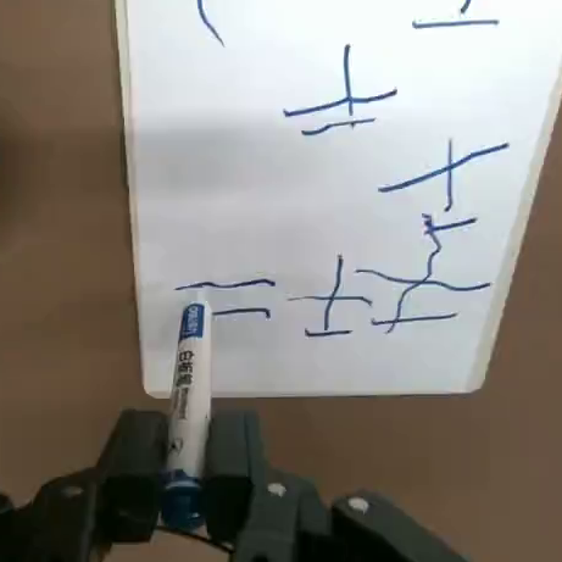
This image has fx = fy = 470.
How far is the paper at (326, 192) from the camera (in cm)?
25.6
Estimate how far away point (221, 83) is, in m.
0.23
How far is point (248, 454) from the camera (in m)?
0.12
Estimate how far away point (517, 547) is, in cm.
37.6
